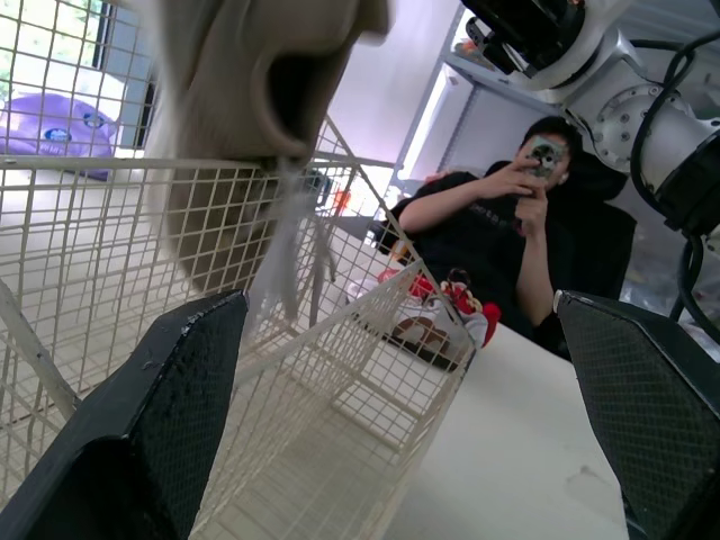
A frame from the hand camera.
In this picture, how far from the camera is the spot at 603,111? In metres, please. Depth: 0.316 meters.
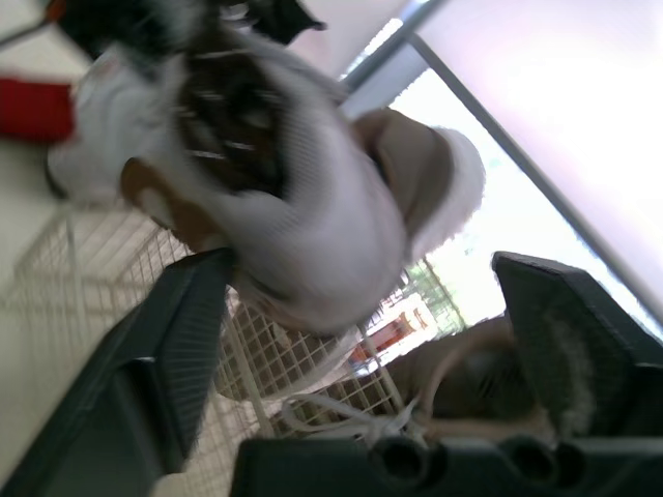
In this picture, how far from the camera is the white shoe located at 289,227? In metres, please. Depth: 0.088 meters.
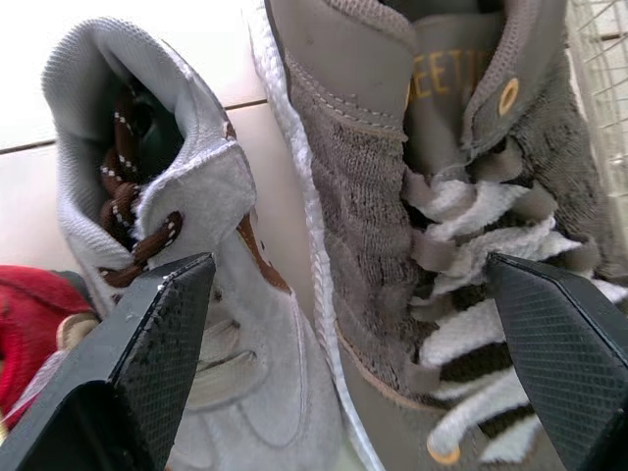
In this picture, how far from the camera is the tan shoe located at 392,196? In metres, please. Depth: 0.096 meters.
